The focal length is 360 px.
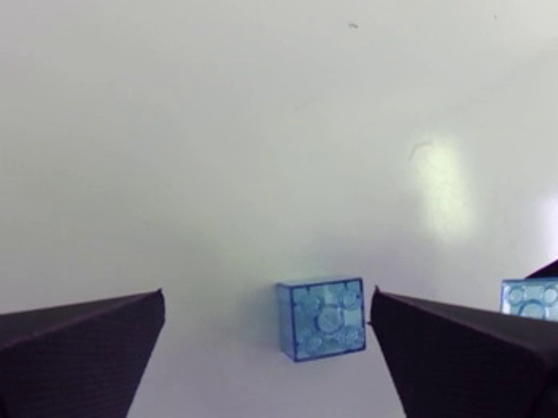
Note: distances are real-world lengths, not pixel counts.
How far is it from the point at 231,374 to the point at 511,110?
0.235 meters

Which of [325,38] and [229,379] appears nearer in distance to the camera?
[229,379]

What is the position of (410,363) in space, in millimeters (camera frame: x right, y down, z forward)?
(36, 41, 86)

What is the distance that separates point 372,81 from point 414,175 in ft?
0.175

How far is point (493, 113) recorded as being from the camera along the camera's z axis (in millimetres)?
199

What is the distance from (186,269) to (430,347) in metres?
0.100

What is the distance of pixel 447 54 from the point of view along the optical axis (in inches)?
7.70

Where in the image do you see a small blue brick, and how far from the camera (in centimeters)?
[321, 318], 13.4 centimeters

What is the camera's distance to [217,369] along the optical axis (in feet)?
0.461

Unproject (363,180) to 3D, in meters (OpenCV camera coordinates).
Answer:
(0.040, -0.013, 0.168)

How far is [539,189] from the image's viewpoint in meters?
0.202

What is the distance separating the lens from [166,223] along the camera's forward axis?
14.4 cm

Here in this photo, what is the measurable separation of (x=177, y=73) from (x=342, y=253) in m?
0.112

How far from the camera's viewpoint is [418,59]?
188 mm

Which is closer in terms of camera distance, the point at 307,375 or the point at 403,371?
the point at 403,371

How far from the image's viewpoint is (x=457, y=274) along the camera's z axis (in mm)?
175

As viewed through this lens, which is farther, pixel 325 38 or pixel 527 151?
pixel 527 151

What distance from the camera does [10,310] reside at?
121 mm
